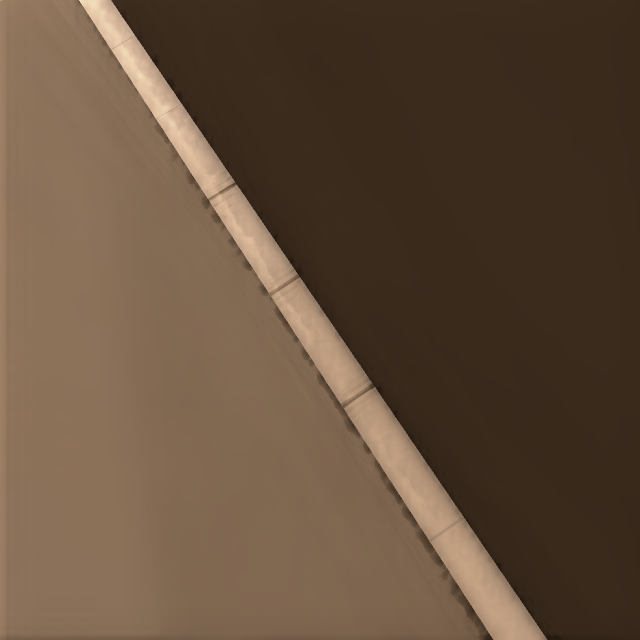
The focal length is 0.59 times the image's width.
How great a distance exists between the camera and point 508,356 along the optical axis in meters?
0.149

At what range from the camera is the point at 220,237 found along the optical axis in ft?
1.338

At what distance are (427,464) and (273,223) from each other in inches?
21.87

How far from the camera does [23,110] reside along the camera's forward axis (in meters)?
0.066

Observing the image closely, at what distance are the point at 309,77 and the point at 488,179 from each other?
10.4cm

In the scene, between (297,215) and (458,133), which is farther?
(297,215)

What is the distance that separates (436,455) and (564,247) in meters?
0.519

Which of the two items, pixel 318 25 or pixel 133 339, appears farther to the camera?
pixel 318 25

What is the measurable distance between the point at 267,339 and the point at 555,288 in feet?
0.479

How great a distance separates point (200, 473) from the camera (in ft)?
0.149

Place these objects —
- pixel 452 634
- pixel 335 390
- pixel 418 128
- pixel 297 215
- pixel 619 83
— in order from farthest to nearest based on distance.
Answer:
pixel 335 390 → pixel 297 215 → pixel 452 634 → pixel 418 128 → pixel 619 83

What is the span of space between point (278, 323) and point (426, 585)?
0.292 m

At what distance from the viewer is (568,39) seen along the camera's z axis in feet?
0.202

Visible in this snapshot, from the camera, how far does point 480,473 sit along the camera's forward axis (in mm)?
338

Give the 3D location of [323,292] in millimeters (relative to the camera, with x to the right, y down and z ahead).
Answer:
(6, -44, 625)

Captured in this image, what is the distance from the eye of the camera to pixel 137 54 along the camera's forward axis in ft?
3.613

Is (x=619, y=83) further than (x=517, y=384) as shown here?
No

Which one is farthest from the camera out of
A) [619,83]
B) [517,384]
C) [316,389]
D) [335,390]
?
[335,390]

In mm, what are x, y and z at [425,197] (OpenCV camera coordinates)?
(37, -43, 134)

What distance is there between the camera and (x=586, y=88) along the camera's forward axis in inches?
2.50

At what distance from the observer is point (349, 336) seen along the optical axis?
2.190ft

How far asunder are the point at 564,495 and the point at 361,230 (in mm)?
170

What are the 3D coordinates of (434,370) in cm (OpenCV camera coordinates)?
(7.9, 3.5, 26.8)
